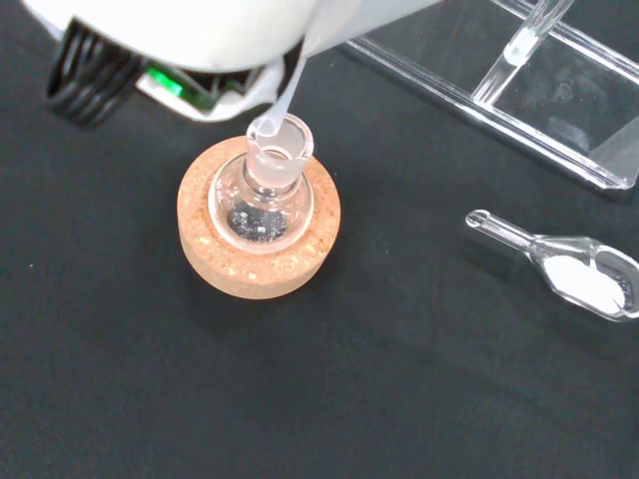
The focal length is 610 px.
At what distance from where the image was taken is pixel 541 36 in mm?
366

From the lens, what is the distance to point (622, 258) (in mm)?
335

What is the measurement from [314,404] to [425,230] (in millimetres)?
115

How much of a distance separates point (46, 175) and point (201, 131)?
8.1cm

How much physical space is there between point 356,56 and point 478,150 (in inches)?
3.67

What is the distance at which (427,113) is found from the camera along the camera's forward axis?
368 mm

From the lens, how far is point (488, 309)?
13.01 inches

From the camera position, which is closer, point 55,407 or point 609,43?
point 55,407

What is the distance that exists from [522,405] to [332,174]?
15.8 cm

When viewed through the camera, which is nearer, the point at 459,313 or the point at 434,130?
the point at 459,313

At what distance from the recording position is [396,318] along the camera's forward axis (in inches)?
12.53

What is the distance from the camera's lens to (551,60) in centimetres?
39.9

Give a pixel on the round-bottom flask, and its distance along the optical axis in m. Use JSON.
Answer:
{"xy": [261, 205], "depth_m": 0.272}

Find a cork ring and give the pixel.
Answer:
[256,278]

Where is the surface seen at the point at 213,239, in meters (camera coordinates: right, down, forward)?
(-0.051, 0.000, 0.285)

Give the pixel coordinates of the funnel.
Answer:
(285, 95)

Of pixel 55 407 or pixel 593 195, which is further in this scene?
pixel 593 195

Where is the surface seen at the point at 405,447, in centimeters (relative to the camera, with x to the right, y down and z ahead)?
(4.0, 10.0, 29.6)

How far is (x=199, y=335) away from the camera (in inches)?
11.62

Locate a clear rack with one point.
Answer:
(519, 111)

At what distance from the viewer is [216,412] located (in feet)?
0.933
